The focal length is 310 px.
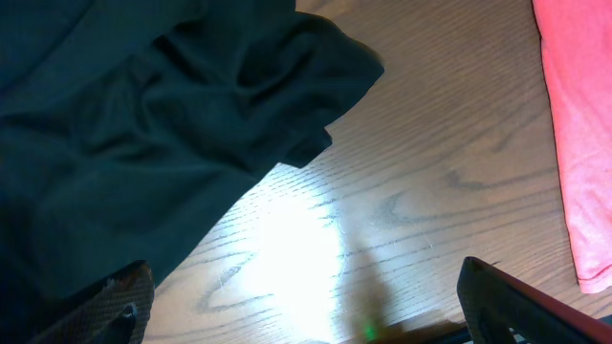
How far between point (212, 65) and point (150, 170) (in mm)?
115

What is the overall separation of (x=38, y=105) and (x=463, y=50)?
380 millimetres

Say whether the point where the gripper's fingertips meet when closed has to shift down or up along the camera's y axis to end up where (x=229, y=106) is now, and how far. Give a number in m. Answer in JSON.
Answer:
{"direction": "up", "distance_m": 0.092}

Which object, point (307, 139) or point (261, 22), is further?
point (307, 139)

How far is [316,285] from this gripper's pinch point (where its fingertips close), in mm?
277

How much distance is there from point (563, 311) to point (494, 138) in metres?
0.280

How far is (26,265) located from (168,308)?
153 millimetres

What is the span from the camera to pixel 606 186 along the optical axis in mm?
317

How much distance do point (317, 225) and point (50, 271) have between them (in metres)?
0.290

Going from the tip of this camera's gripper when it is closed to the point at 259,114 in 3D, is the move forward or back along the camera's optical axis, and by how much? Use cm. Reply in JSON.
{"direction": "forward", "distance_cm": 18.4}

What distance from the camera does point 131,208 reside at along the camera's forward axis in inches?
12.12

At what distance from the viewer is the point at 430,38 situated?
271mm

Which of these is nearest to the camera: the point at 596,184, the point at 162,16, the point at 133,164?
the point at 162,16

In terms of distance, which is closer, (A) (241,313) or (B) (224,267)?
(B) (224,267)

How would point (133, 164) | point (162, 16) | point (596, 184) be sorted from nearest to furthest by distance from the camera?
1. point (162, 16)
2. point (133, 164)
3. point (596, 184)

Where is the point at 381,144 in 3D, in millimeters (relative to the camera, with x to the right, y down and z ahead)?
(76, -25, 301)

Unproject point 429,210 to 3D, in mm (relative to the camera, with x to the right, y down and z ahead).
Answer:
(134, 42, 327)

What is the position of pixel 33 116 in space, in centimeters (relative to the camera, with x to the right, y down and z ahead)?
(-24.3, -4.9, 27.8)

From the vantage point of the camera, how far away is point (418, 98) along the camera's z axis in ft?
0.944

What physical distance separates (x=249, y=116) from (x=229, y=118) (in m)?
0.017

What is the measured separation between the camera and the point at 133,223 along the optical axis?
31.3 centimetres

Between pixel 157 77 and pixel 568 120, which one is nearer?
pixel 157 77

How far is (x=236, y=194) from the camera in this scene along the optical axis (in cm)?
30.7

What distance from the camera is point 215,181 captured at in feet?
0.975

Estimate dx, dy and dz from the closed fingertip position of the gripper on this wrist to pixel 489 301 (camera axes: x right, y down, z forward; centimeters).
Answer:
(4.7, -0.2, -1.7)

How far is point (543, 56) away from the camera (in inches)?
10.86

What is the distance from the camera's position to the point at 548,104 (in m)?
0.292
